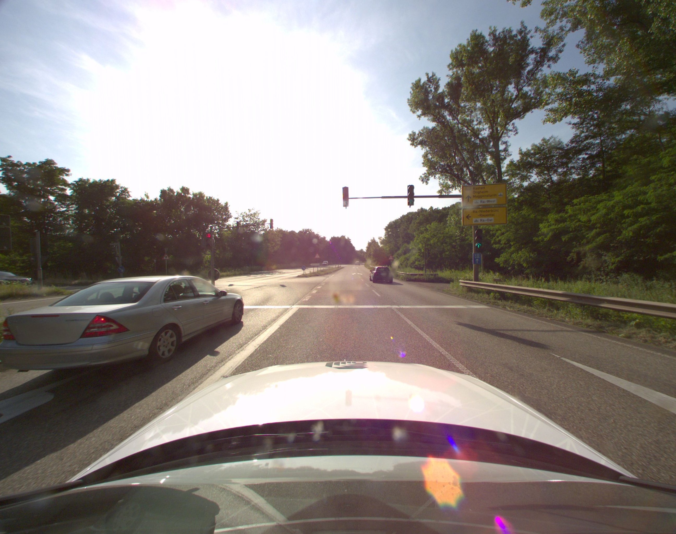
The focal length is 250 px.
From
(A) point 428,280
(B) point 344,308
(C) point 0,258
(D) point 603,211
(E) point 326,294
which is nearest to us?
(B) point 344,308

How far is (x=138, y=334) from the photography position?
12.0ft

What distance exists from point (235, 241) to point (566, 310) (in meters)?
56.0

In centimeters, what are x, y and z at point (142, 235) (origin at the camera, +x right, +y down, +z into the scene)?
(-2988, -443, 3767)

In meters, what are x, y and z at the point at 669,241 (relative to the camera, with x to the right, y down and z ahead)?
(21.20, -1.55, 16.39)

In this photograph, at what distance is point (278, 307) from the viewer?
9.39 m

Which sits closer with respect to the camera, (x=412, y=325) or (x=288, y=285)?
(x=412, y=325)

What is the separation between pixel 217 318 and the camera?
5.77 metres

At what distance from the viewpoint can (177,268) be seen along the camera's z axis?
145ft

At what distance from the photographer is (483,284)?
11924mm

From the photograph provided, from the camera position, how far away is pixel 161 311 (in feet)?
13.4

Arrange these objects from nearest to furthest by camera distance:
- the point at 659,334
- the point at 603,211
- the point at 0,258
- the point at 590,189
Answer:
the point at 659,334 < the point at 603,211 < the point at 590,189 < the point at 0,258

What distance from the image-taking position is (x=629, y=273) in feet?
54.1

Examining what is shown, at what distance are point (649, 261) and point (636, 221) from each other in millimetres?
5637

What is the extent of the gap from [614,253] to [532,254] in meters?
6.26

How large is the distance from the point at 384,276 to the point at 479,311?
41.8ft

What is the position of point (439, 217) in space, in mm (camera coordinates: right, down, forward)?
(26195, -13020, 68837)

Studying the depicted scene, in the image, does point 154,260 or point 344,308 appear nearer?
point 344,308

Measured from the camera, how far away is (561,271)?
75.2 feet

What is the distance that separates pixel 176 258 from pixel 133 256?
22.6ft

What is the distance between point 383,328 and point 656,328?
19.2ft

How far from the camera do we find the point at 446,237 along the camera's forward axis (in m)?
38.2

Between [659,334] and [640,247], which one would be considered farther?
[640,247]
